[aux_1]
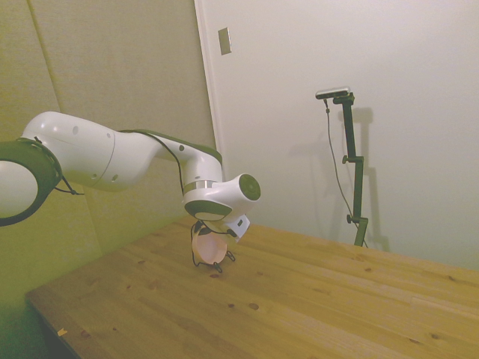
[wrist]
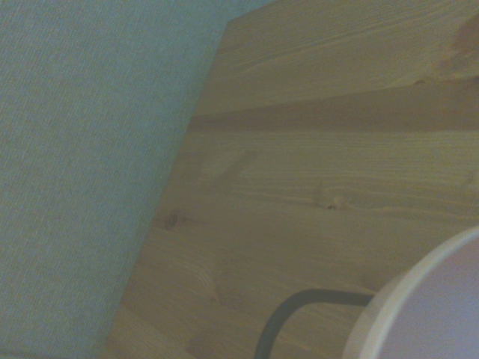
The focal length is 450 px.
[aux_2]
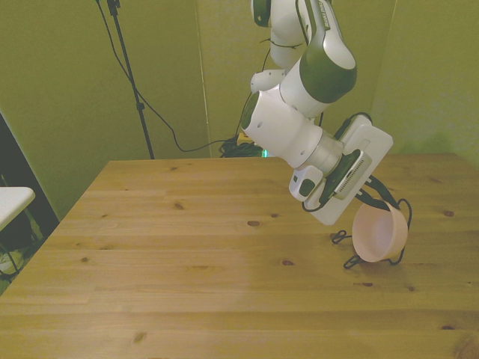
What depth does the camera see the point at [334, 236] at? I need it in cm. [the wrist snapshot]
Depth: 30.8 centimetres.
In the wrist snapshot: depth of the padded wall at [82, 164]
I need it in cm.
56.6 centimetres, roughly.
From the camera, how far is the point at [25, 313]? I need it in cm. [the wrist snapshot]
I'd estimate 53.5 centimetres.
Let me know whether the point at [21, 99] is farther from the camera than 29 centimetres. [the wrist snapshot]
Yes
